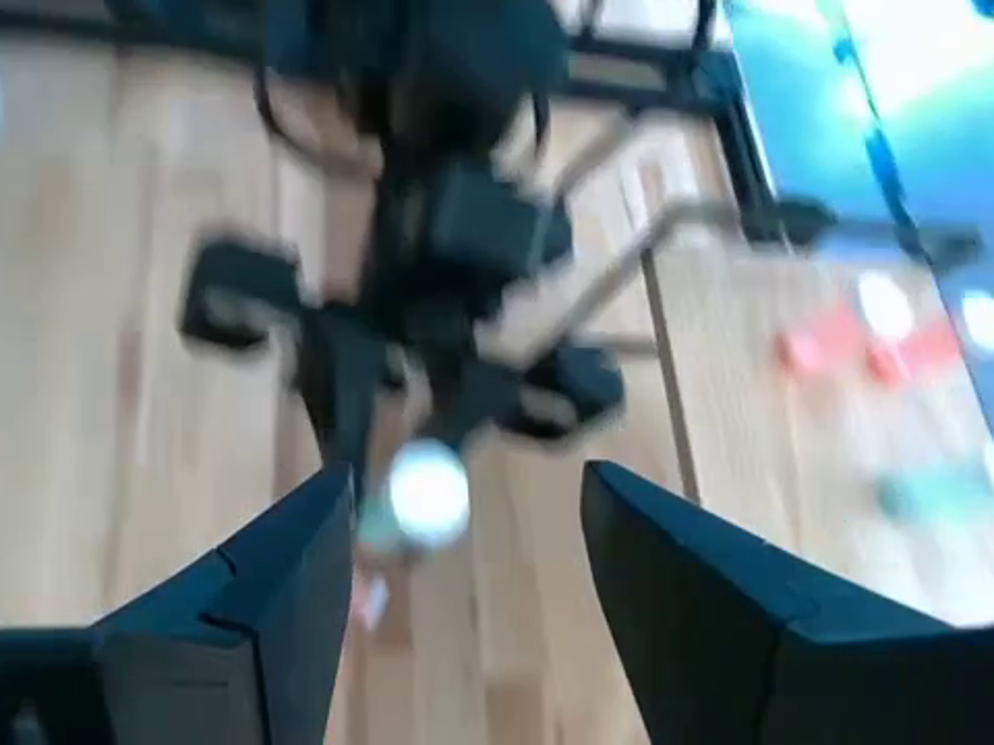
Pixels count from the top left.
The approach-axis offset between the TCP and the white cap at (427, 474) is 83 mm.
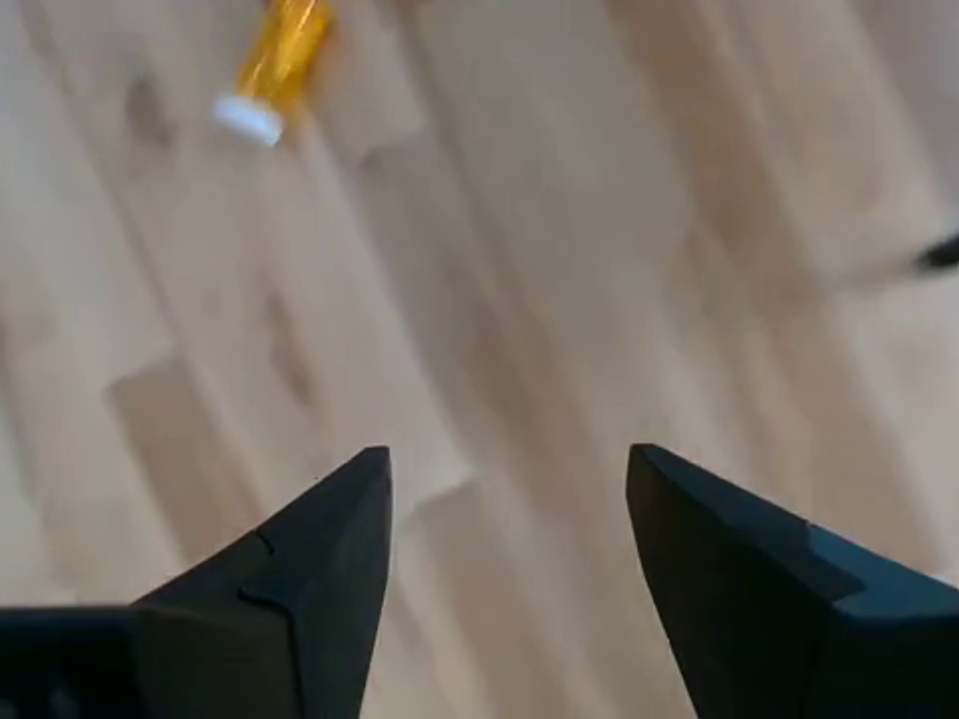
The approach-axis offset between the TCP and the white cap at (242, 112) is 174 mm.
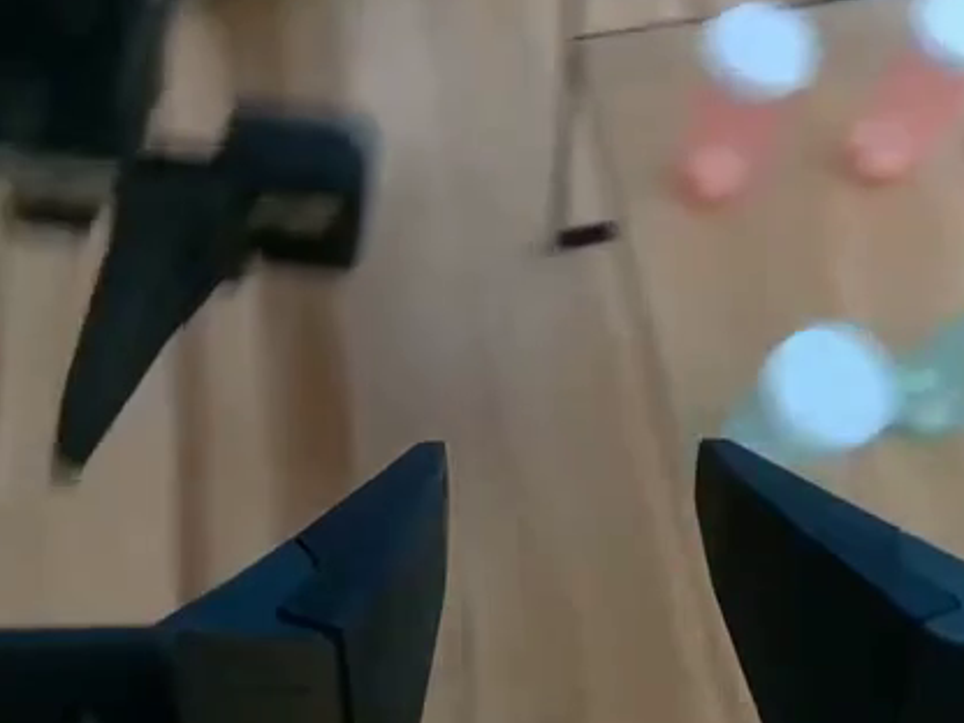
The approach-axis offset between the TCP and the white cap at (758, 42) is 107 mm.
